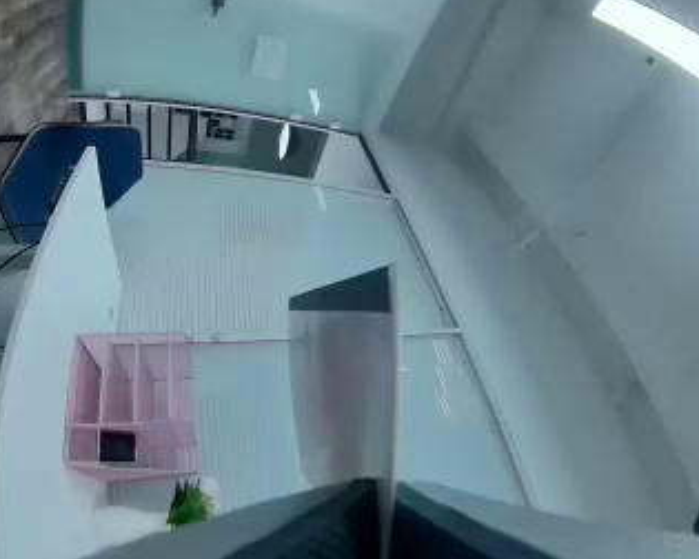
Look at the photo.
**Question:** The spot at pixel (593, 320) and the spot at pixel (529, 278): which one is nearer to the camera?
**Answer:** spot at pixel (593, 320)

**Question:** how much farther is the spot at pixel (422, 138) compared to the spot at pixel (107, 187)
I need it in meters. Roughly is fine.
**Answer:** 2.1

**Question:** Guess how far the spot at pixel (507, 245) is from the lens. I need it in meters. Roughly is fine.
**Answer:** 2.8

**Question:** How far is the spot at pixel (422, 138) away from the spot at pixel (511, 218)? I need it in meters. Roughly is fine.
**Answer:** 1.3

